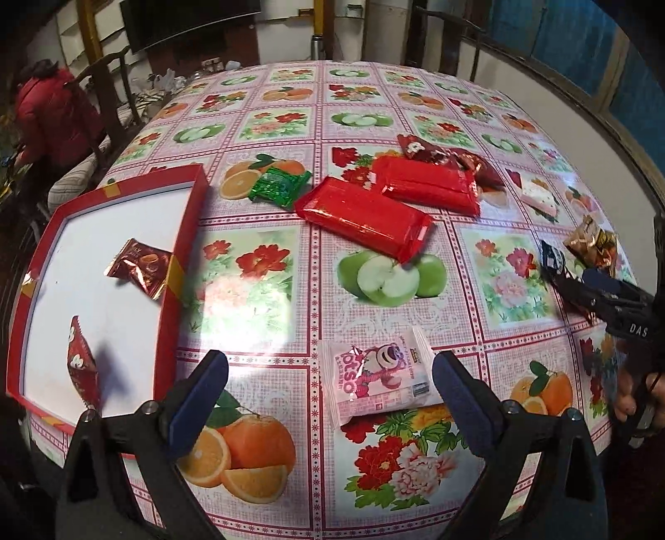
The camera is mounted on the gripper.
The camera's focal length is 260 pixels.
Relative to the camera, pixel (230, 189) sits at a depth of 23.4 cm.
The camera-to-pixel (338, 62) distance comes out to 45.0 cm.
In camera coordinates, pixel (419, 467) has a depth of 12.3 cm.
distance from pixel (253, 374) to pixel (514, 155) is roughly 45.0 cm
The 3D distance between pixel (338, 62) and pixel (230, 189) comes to 49.7 cm.
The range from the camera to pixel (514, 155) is 29.1 cm.
